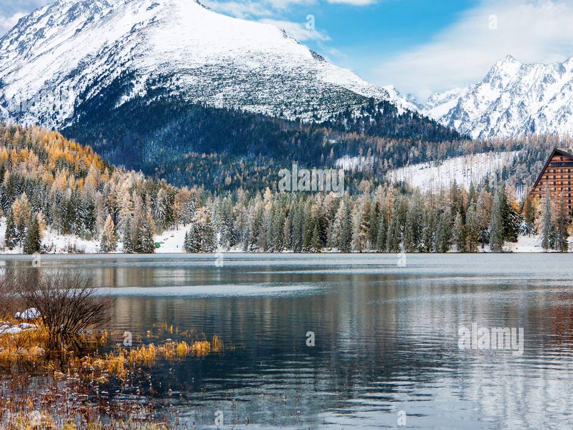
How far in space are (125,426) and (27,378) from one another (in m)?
10.7

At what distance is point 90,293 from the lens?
41.0 meters

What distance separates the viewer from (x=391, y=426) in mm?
23652

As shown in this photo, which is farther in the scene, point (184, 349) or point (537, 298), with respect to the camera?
point (537, 298)

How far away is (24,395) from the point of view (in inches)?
1088

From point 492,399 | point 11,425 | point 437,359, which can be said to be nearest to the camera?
point 11,425

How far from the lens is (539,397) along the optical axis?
27812 millimetres

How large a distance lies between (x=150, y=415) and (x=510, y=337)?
26851 mm

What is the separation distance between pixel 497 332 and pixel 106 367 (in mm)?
24897

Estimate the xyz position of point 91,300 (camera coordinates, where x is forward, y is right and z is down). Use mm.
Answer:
(43998, -11709, 5148)

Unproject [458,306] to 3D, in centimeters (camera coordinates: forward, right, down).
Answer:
(6271, 1499, 800)

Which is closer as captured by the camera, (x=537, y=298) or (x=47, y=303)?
(x=47, y=303)

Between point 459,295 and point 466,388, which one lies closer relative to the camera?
point 466,388

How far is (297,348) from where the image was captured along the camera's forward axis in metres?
40.6

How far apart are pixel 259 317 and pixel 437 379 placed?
85.1 feet

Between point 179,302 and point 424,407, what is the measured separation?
145 feet

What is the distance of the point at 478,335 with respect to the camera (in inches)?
1767

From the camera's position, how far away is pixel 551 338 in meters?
43.8

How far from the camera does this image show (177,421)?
78.4 feet

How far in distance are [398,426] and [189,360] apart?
50.1 feet

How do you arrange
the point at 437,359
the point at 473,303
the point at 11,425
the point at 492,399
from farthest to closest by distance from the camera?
the point at 473,303, the point at 437,359, the point at 492,399, the point at 11,425

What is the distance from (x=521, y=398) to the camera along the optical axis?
1091 inches

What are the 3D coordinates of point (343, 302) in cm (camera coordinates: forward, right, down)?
(6742, 535, 816)
